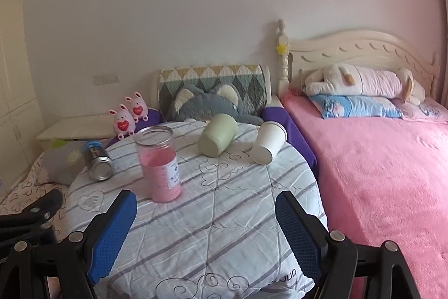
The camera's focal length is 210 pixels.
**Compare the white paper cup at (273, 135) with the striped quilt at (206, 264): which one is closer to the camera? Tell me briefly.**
The striped quilt, I think.

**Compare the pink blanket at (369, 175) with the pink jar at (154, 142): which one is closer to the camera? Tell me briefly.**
The pink jar, I think.

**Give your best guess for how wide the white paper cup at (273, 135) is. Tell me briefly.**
I'd put it at 0.061 meters.

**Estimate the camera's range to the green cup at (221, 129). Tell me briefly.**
Maybe 0.525 meters.

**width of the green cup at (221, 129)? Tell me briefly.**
Maybe 0.072 meters.

